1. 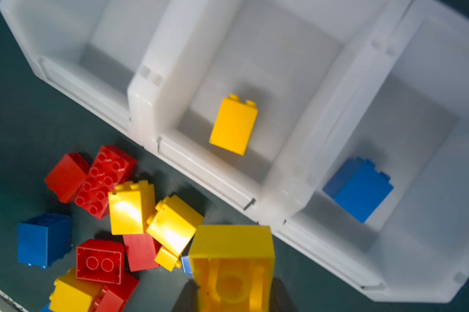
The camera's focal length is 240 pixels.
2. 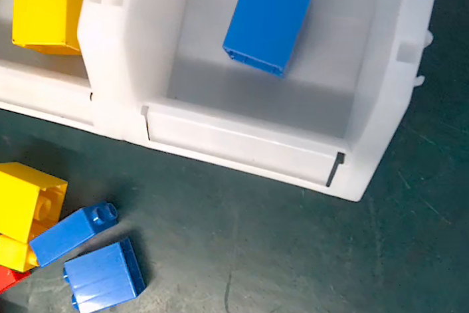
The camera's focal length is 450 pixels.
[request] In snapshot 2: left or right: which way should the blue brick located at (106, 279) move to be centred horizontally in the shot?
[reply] Right.
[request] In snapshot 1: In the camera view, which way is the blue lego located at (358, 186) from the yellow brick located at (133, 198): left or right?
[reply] Right.
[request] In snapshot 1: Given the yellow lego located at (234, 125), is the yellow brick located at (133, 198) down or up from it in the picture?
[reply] Down.
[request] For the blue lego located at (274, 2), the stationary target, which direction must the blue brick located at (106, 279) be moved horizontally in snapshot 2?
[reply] Right.
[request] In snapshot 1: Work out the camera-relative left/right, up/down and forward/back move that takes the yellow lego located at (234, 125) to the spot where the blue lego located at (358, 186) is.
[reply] 104 mm right, 49 mm down, 5 mm back.
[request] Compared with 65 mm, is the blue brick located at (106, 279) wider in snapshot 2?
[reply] No.
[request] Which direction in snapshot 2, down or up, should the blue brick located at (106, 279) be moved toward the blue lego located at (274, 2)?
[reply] Up.
